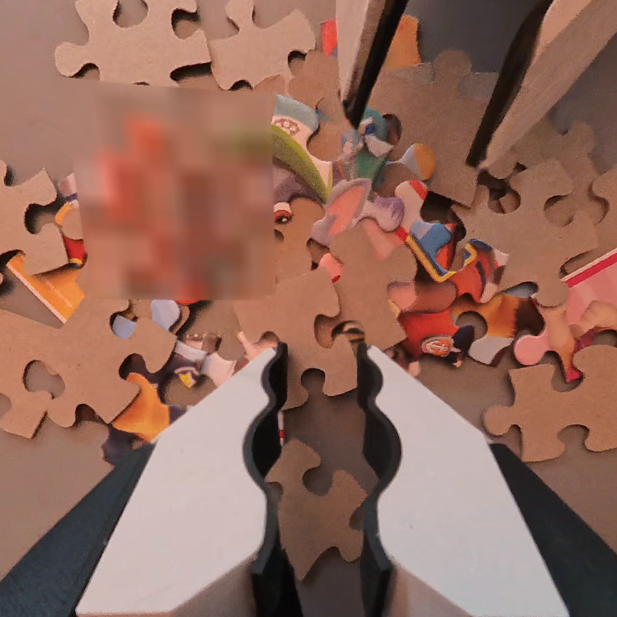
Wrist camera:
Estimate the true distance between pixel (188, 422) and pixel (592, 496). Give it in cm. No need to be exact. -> 14 cm.
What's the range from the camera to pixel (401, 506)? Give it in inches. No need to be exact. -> 3 in.
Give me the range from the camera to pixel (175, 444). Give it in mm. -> 91 mm.
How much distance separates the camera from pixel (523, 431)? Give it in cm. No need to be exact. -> 15 cm.
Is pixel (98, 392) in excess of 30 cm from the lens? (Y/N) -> N.
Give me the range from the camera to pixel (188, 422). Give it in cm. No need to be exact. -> 10 cm.
